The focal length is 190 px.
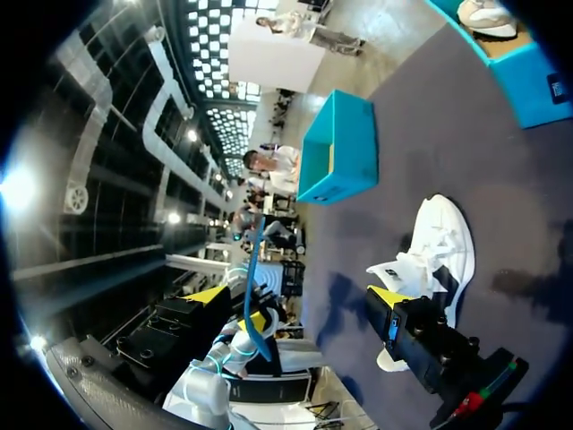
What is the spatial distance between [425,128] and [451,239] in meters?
0.25

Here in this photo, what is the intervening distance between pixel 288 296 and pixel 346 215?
3.45m

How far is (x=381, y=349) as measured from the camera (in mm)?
342

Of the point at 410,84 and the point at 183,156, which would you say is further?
the point at 183,156

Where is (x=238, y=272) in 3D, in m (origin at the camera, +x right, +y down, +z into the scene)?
(-0.165, 0.144, 0.484)

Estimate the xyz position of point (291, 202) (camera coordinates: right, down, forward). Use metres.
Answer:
(-0.172, -0.396, 4.348)

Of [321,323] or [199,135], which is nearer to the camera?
[321,323]

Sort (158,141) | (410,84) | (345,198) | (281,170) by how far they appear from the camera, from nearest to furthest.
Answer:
(410,84) → (345,198) → (281,170) → (158,141)

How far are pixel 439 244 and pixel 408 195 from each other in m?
0.19

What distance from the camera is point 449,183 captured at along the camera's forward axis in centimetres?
25.1

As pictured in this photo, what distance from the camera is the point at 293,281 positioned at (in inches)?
147.19

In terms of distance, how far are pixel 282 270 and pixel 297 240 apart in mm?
679

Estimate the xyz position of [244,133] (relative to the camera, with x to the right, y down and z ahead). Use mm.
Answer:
(-2158, -3440, 6770)

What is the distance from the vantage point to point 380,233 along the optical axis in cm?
44.5

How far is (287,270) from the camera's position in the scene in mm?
3664

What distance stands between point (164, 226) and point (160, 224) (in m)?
0.20

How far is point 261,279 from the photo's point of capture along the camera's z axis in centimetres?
324.0

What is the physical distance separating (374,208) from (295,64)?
17.878ft

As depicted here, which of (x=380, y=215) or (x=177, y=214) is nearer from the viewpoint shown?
(x=380, y=215)

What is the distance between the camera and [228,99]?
561.4 cm

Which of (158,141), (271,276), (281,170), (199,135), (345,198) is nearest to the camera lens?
(345,198)

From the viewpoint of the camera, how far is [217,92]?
5.15m

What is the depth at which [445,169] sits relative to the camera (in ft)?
0.85
